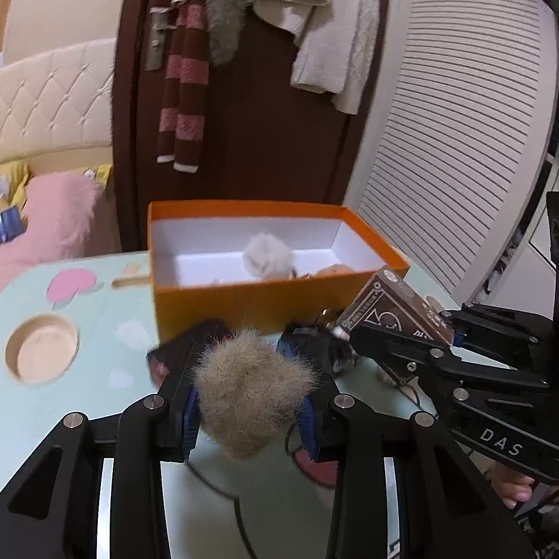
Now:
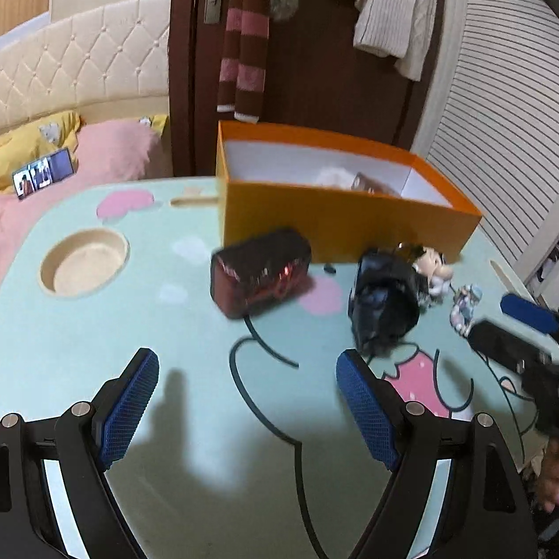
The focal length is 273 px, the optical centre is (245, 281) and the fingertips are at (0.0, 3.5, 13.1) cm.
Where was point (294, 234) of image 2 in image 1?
[220, 326]
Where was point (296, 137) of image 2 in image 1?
[224, 210]
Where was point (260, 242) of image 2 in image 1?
[189, 336]
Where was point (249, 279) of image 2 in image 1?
[181, 374]
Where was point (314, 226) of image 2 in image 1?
[238, 313]
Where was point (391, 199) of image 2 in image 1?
[311, 280]
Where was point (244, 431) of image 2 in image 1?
[190, 493]
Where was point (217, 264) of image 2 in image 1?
[152, 363]
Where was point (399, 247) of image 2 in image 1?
[322, 314]
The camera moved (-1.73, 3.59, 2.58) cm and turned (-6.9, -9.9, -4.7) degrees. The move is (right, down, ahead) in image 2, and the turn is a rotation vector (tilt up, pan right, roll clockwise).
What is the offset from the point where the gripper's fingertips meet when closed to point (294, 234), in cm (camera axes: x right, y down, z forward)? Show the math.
In image 1: (220, 326)
Lens distortion: small
Without the rotation = (220, 326) rotated by (6.9, 9.9, 4.7) degrees = (265, 292)
Parallax in y = 292 - 234 = 58 px
Pixels from centre = 292 - 281 = 11 px
Depth = (focal length · move down - pixels from centre · move ahead) / parallax = (273 · 3.59 - 11 · 2.58) / 58 = (980.07 - 28.38) / 58 = 951.69 / 58 = 16.4 cm
Right of the camera = (x - centre x) · depth / focal length = (294 - 245) · 16.4 / 273 = 2.9 cm
Down from the camera = (y - centre y) · depth / focal length = (234 - 281) · 16.4 / 273 = -2.8 cm
Offset = (right, down, depth) - fingertips = (2.9, -2.8, 16.4) - (0.0, 3.5, 13.1) = (2.9, -6.3, 3.3) cm
Is that point where the fingertips would close? no
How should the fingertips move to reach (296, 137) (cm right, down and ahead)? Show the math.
In image 1: (224, 210)
Lens distortion: too large to triangulate
Depth by eye ≈ 24.3 cm
Right of the camera ≈ 5.1 cm
Down from the camera ≈ -14.4 cm
Offset = (right, down, depth) - fingertips = (5.1, -14.4, 24.3) - (0.0, 3.5, 13.1) = (5.1, -17.9, 11.2) cm
Is that point where the fingertips would close? no
